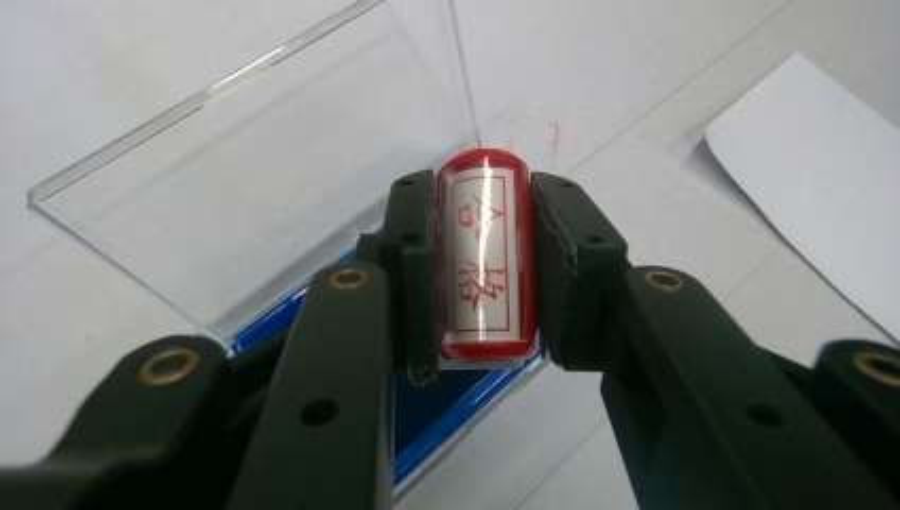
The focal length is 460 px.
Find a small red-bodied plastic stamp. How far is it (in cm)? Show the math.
Location: (485, 258)
Endpoints: (480, 149), (490, 359)
Size in pixels = sqrt((490 - 480)^2 + (359 - 149)^2) = 210 px
Physical size ≈ 4.7 cm
Depth = focal length * physical size / size in pixels = 460 * 4.7 / 210 = 10.3 cm
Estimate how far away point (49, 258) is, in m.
0.202
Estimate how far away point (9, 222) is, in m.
0.206
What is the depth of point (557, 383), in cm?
19.6
